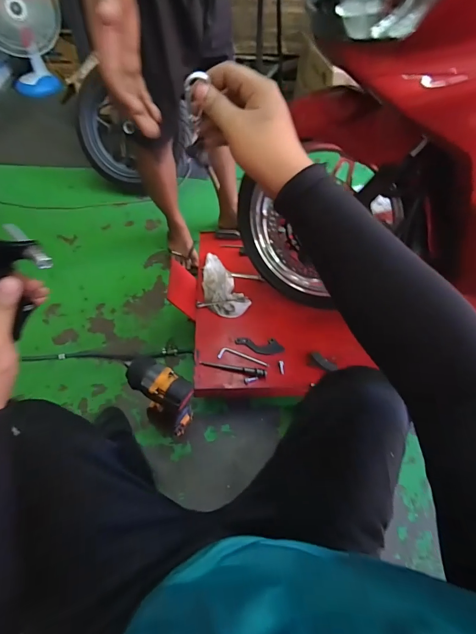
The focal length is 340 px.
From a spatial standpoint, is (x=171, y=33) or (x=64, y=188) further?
(x=64, y=188)

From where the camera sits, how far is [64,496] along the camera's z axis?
414mm

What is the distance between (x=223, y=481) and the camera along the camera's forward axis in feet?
2.853

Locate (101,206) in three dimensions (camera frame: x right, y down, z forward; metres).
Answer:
(-0.609, -0.492, 1.503)

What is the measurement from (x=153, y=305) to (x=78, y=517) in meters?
0.826

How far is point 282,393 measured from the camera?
34.60 inches

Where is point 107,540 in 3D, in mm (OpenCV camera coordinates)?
(-171, 293, 442)

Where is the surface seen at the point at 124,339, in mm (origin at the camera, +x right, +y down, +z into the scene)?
(-370, 74, 1099)

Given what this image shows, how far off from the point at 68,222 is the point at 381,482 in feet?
4.847

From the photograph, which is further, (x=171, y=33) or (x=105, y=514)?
(x=171, y=33)

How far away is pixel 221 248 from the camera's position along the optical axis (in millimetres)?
1161

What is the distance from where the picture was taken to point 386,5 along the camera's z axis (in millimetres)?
474

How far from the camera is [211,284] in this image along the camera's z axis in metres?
1.048

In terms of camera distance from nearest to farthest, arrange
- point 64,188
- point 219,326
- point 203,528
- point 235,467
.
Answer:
point 203,528 < point 235,467 < point 219,326 < point 64,188

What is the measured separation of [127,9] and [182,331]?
86.7 centimetres

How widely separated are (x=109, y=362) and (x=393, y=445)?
2.795 ft

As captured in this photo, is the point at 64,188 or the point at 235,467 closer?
the point at 235,467

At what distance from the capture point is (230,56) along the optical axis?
34.29 inches

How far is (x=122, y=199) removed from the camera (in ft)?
5.026

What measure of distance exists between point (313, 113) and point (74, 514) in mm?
874

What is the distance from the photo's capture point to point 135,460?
2.726 ft

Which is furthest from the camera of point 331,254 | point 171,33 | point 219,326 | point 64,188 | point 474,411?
point 64,188

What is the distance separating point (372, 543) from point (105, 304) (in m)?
1.025
